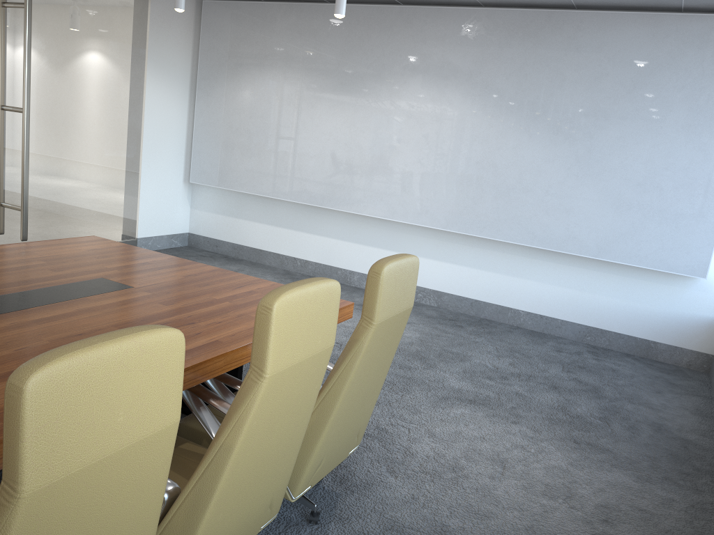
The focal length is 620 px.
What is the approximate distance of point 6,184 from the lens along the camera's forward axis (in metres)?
6.58

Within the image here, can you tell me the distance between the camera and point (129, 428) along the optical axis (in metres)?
1.40

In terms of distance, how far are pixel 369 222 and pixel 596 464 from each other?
448cm

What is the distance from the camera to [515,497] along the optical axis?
11.7 feet

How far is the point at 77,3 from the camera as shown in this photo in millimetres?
6877

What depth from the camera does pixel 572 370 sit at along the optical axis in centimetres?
588

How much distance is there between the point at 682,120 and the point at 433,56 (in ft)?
8.84

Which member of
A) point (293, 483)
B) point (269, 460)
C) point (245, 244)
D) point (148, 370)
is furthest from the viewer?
point (245, 244)

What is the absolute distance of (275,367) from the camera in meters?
1.92

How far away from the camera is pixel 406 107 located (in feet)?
23.8

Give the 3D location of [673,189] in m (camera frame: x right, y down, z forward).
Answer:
(3.13, -0.77, 6.11)

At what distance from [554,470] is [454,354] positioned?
205 cm

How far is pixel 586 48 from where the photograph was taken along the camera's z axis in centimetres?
630

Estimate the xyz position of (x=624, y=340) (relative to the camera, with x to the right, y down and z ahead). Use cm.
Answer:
(289, 80, 669)

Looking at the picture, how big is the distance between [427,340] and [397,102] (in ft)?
9.47

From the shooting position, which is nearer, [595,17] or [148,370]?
[148,370]

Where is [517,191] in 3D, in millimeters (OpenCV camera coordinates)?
(1766, -831, 6795)

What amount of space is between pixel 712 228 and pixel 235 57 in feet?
19.8

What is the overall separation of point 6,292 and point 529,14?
223 inches

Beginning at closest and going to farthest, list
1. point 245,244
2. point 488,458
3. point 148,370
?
1. point 148,370
2. point 488,458
3. point 245,244

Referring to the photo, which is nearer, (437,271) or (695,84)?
(695,84)

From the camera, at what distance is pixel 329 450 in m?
2.86

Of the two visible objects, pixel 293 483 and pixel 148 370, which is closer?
pixel 148 370
